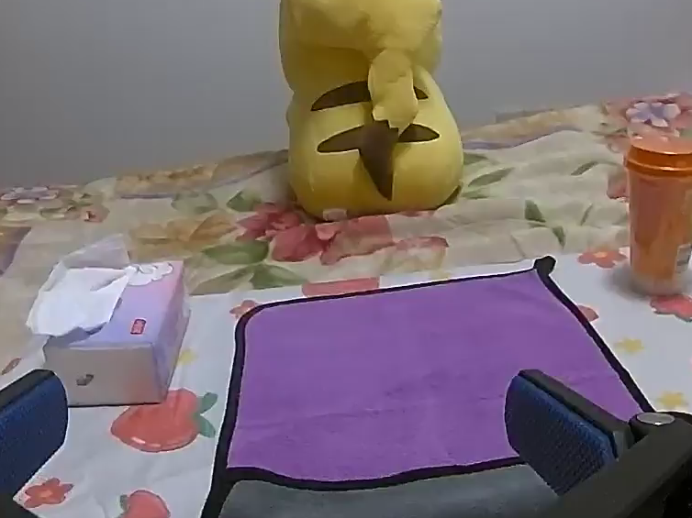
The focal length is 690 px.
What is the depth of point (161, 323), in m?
0.525
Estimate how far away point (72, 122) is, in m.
1.862
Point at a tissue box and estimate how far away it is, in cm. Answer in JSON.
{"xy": [124, 359], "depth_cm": 49.4}
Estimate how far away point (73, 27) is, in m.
1.772
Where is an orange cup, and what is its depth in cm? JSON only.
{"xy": [669, 169], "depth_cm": 51.6}
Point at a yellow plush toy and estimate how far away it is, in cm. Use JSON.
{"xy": [373, 132], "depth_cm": 81.6}
